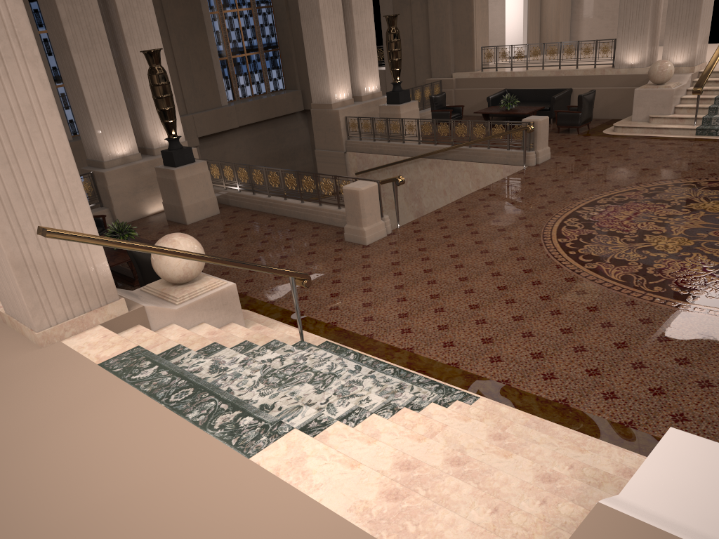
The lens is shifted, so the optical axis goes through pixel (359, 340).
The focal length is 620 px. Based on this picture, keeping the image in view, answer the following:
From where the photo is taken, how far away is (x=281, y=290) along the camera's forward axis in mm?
7777

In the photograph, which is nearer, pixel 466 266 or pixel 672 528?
pixel 672 528

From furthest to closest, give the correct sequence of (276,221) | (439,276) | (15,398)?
(276,221) → (439,276) → (15,398)

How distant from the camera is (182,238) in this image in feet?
18.9

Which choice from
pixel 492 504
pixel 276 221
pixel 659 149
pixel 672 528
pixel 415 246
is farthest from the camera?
pixel 659 149

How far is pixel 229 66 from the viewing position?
808 inches

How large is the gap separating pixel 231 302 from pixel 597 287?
398cm

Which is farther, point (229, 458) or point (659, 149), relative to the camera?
point (659, 149)

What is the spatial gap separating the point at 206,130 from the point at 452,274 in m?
14.5

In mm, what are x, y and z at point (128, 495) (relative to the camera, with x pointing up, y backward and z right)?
(-791, -3146, -1177)

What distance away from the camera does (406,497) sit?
2.91 meters

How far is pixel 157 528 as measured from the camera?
9.57 ft

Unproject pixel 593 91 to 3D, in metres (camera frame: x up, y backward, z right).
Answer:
(5.47, -13.59, 5.14)

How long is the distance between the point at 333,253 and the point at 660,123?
28.3ft

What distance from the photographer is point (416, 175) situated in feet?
45.0

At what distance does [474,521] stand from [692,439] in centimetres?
131

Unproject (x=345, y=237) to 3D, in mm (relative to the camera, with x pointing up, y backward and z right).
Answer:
(1522, -9145, -202)

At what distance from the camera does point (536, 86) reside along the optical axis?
15848 millimetres

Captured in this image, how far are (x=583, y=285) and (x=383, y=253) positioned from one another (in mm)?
2778

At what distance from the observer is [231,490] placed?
309 centimetres

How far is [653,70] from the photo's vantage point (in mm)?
12952

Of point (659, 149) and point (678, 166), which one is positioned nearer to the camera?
point (678, 166)

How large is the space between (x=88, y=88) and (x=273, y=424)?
9.54m
